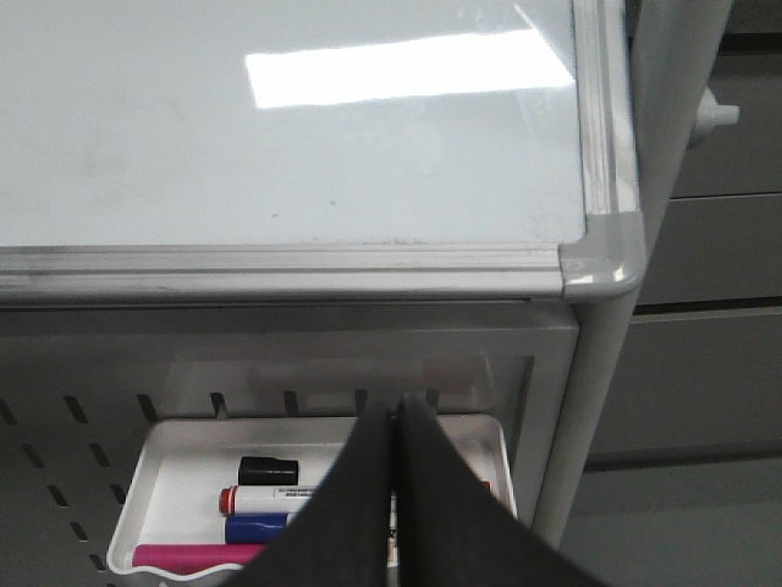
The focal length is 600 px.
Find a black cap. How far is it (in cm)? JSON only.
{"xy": [270, 470], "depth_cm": 33.6}
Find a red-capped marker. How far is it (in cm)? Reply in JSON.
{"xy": [275, 497], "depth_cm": 32.6}
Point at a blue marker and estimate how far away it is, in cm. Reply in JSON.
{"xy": [258, 527], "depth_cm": 31.1}
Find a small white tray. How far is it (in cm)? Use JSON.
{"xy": [141, 483], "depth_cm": 32.0}
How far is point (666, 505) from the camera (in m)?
1.09
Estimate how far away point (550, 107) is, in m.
0.23
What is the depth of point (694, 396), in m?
0.99
